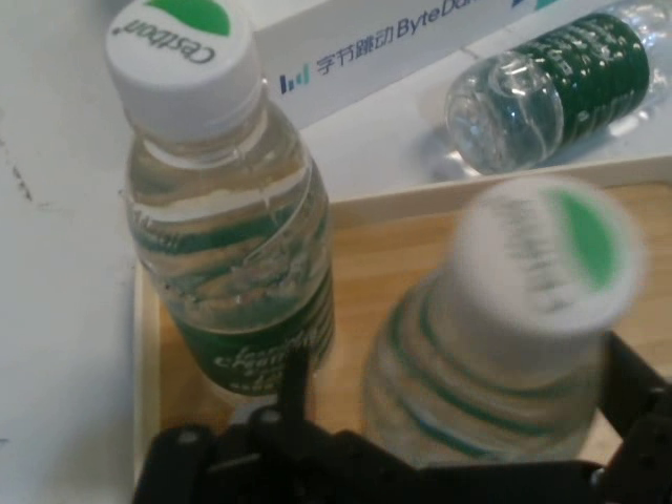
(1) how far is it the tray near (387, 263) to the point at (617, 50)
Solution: 0.167 m
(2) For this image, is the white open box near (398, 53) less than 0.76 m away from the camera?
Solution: yes
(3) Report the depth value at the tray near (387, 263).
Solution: 0.330 m
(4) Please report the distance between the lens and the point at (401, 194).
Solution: 0.334 m
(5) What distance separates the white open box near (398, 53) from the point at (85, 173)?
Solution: 0.194 m
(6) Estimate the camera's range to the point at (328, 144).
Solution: 0.371 m
